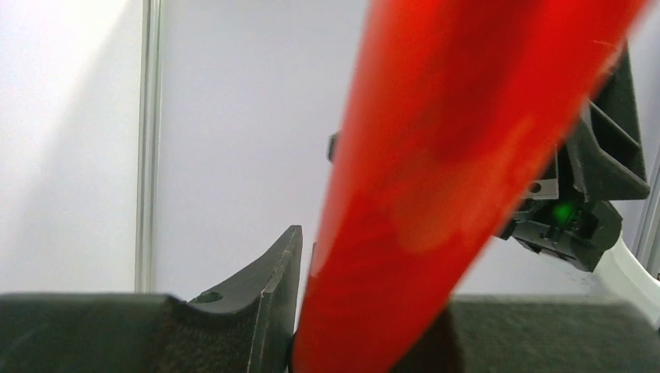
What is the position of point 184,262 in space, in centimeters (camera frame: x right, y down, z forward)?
(-35.9, 17.6, 81.0)

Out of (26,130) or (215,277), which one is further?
(215,277)

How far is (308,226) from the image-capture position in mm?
739

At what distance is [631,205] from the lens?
0.601 metres

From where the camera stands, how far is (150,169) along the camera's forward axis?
0.775m

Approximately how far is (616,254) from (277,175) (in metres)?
0.581

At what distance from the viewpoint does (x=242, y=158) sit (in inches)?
29.09

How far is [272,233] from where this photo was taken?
757 millimetres

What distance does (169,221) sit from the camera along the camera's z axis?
80.2 centimetres

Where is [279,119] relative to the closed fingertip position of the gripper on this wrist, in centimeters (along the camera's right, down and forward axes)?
(-10.9, -16.8, 55.7)

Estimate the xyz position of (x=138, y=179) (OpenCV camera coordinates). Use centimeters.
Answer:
(-44.8, -2.4, 77.2)

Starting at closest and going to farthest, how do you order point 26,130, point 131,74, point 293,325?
1. point 293,325
2. point 26,130
3. point 131,74

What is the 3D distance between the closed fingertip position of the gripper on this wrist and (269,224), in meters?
0.623

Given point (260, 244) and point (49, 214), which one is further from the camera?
point (260, 244)

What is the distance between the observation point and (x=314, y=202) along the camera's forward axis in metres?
0.728

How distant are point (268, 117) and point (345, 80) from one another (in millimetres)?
181

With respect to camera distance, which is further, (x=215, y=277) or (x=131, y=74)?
(x=215, y=277)

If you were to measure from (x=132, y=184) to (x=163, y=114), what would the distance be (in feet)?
0.573

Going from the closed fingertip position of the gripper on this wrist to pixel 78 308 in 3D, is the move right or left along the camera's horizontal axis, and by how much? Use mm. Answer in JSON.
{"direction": "left", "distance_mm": 24}

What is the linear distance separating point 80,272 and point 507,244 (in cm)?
84.4

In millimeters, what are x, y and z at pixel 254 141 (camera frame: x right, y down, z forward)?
(-166, -105, 726)

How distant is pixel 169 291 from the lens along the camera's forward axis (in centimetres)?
82.8

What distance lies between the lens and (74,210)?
62.7cm

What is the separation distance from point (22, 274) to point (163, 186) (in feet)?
0.996

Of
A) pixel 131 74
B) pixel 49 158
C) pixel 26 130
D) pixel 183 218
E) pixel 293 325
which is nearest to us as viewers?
pixel 293 325

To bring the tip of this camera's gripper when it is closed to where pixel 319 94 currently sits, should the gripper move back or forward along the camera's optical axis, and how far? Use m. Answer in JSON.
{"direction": "forward", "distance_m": 0.532}

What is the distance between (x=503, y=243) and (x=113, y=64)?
33.13 inches
